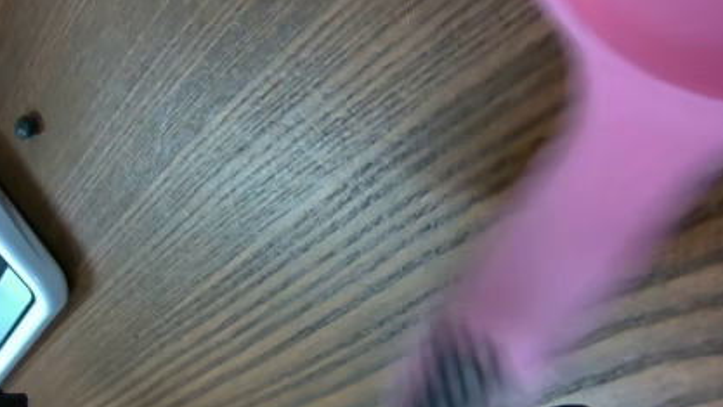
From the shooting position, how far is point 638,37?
0.10m

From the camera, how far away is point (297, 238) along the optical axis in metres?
0.15

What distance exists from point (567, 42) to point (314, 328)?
98 mm

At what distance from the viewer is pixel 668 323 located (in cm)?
11.9

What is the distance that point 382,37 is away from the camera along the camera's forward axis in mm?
126

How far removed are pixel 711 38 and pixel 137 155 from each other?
147 millimetres

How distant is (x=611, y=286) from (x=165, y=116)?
12.4cm

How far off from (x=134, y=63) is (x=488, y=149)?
10.5cm

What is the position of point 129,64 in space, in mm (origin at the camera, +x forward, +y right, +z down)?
(162, -70, -42)

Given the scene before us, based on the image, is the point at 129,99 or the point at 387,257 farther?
the point at 129,99

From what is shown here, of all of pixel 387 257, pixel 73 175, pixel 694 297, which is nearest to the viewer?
pixel 694 297

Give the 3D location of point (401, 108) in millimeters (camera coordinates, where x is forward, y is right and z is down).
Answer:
(129, 8, -21)

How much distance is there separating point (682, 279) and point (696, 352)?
0.62 inches

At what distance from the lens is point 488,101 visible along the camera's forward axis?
0.395 feet

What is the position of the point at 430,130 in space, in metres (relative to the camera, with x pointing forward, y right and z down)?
(0.128, 0.015, -0.016)

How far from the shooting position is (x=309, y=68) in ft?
0.45

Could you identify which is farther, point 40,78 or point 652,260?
point 40,78

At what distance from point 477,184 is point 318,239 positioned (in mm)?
46

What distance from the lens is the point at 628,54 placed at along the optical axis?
0.351ft

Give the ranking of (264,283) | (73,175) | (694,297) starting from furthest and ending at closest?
(73,175) > (264,283) > (694,297)

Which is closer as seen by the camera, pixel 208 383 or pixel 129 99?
pixel 129 99

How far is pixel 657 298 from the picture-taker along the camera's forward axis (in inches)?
4.65

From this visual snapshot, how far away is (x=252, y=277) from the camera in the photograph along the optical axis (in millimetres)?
167
